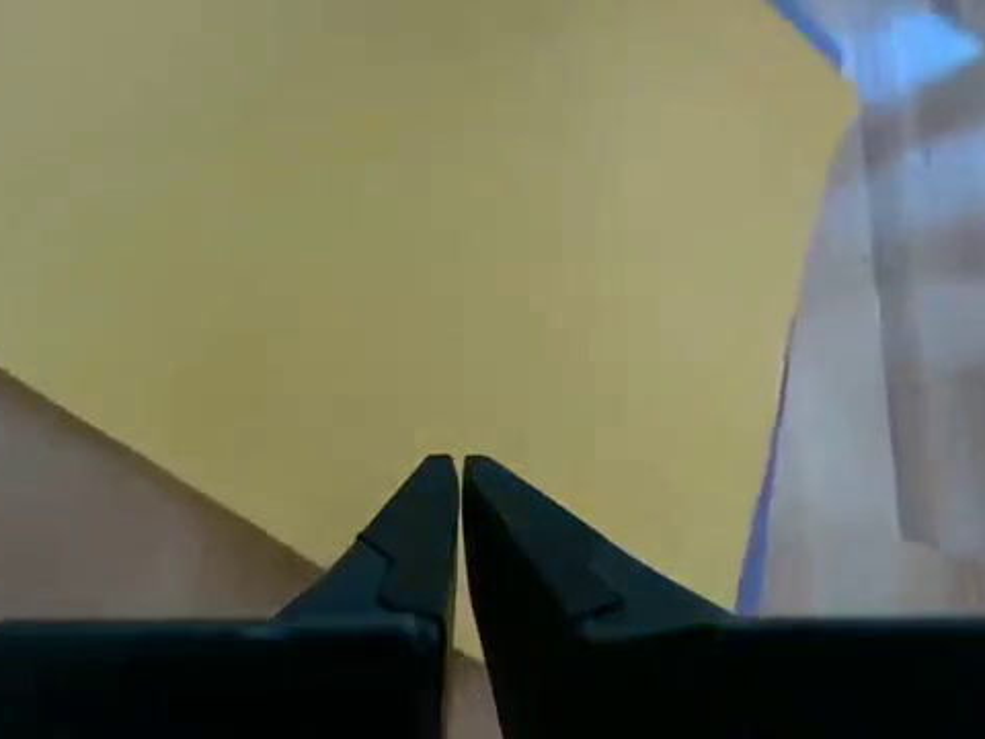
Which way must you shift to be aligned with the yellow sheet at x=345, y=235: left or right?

Should be left.

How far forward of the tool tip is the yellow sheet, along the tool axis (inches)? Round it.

The yellow sheet is 2 in ahead.

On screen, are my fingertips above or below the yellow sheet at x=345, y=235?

The fingertips appear below the yellow sheet at x=345, y=235 in the shot.

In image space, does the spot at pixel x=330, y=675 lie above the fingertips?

No.

